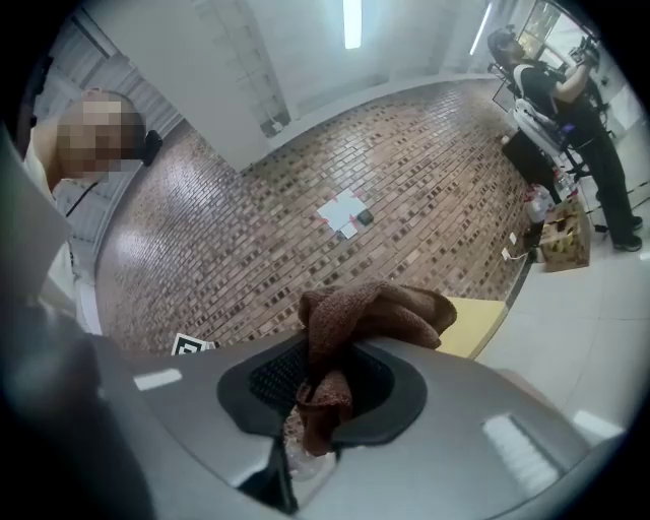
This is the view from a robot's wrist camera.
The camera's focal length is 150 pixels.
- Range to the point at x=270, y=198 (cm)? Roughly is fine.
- It's 116cm away.
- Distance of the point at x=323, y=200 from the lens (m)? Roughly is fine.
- Depth: 1.11m.
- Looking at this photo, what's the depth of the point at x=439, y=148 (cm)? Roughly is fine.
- It's about 109cm away.
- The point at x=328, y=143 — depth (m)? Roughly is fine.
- 1.20m from the camera.
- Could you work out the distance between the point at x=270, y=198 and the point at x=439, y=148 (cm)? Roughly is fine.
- Around 162cm.
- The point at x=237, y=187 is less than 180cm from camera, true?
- yes
